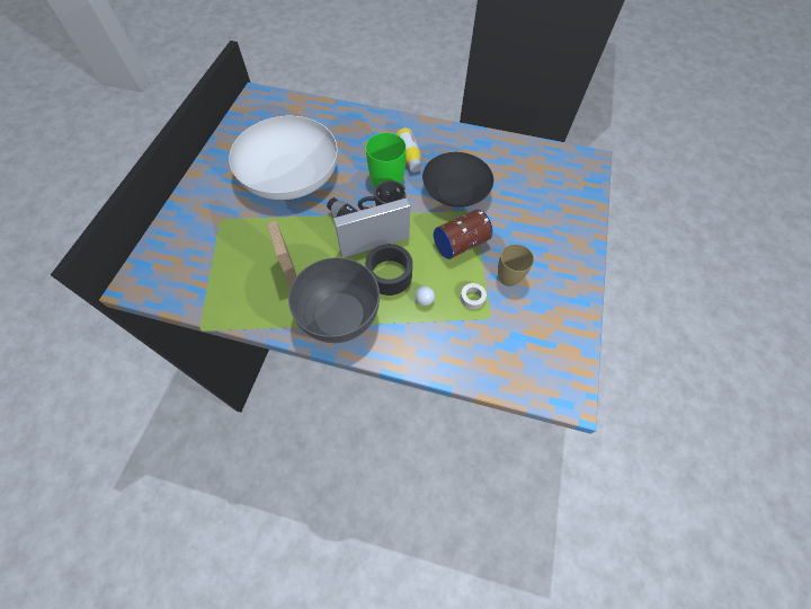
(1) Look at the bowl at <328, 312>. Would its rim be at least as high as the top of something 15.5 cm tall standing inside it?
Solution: No.
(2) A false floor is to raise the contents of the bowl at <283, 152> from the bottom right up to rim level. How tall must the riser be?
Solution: 6.3 cm.
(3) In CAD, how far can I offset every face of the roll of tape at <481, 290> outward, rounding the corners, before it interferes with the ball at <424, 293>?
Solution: 5.6 cm.
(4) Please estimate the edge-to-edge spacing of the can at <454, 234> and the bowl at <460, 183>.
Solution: 1.7 cm.
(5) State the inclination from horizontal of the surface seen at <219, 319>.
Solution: 0 degrees.
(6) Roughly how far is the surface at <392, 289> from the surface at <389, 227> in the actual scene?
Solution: 13.6 cm.
